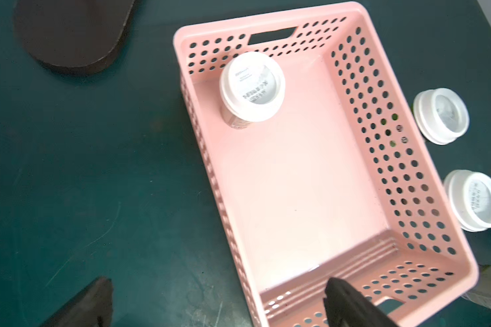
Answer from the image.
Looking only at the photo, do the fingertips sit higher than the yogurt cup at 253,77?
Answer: No.
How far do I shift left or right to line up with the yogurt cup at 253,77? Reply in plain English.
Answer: Centering the tool tip on the yogurt cup at 253,77 calls for a sideways translation of 3.6 centimetres to the right.
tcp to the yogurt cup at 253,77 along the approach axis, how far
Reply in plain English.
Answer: Along the tool axis, the yogurt cup at 253,77 sits beyond the tool tip by 19.1 centimetres.
